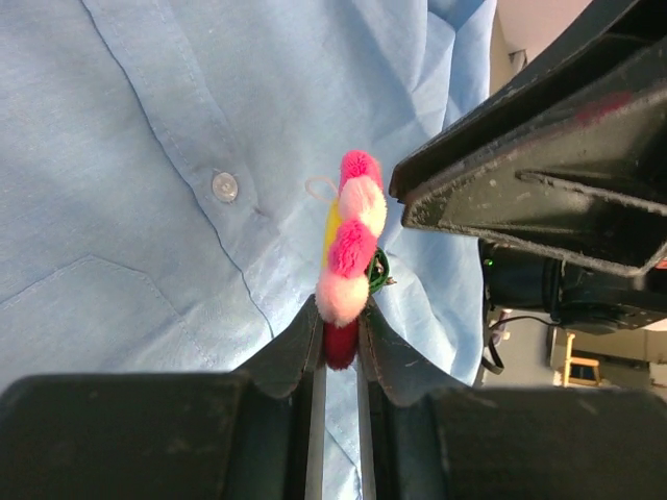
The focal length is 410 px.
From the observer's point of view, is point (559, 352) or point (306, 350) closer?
point (306, 350)

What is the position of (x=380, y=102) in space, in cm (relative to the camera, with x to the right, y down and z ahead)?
(2.3, -8.1, 22.3)

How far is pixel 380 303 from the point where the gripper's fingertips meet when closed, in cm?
7.4

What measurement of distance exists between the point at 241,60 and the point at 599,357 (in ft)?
13.275

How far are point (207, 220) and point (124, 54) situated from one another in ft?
0.204

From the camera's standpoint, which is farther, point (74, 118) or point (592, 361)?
point (592, 361)

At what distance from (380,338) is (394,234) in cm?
12.4

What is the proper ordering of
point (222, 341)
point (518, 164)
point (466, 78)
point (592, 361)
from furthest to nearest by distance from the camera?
1. point (592, 361)
2. point (466, 78)
3. point (222, 341)
4. point (518, 164)

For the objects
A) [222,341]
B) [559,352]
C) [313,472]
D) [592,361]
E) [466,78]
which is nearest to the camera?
[313,472]

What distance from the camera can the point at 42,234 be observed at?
0.116 metres

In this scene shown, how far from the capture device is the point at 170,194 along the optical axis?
0.147 metres

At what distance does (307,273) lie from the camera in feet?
0.684

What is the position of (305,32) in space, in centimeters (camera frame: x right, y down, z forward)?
(-1.6, -10.8, 20.0)

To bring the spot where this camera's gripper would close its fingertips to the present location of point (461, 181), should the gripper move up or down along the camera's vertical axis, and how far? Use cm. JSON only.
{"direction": "up", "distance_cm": 3.9}

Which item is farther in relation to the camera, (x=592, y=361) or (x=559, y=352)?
(x=592, y=361)

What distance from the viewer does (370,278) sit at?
0.405ft

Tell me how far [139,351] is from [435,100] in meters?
0.190

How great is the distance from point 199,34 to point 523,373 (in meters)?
0.587

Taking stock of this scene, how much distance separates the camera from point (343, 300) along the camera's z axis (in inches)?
4.09

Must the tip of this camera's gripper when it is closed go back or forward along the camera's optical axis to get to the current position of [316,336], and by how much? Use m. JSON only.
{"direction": "back", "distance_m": 0.048}

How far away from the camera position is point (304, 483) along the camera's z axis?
0.242ft

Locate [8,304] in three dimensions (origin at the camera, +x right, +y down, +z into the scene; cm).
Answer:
(-9.1, 1.5, 11.1)

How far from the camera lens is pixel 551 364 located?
0.696 meters

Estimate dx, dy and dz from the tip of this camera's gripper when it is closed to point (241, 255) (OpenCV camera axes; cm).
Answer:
(-4.2, -1.7, 2.2)

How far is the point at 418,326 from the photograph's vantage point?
25.6 centimetres

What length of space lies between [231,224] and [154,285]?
40 mm

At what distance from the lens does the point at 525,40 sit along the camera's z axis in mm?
506
